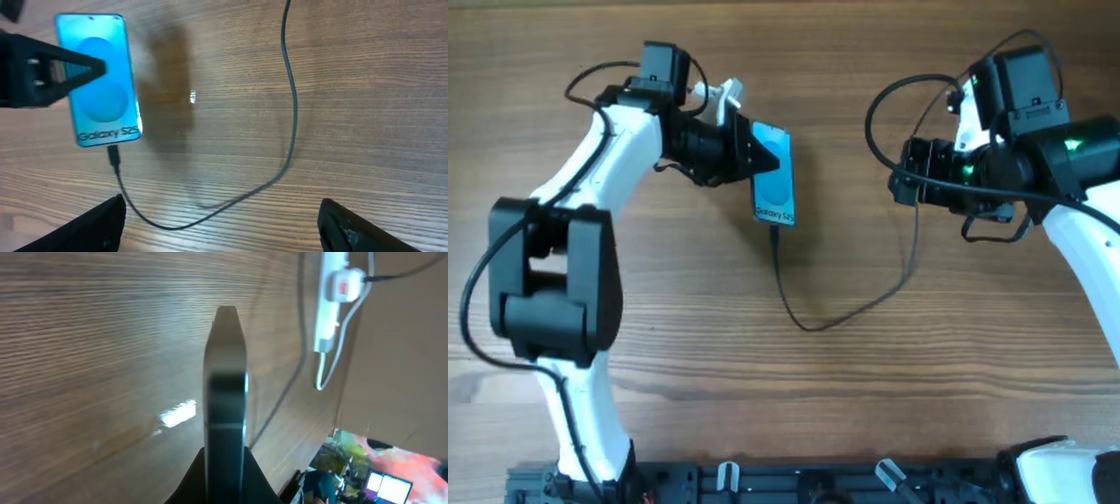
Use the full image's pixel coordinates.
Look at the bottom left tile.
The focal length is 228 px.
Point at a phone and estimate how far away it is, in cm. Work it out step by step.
Pixel: (225, 393)
Endpoints: (203, 405), (246, 405)
Span in pixels = 246 - 203 = 43 px
True span ≈ 1.0 cm
Depth = focal length * true span / span in pixels = 228 * 1.0 / 43 = 5.3 cm
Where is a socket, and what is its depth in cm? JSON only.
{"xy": [327, 310], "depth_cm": 40.2}
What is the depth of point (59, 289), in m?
0.114
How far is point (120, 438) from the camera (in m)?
0.162
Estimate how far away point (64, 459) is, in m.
0.136
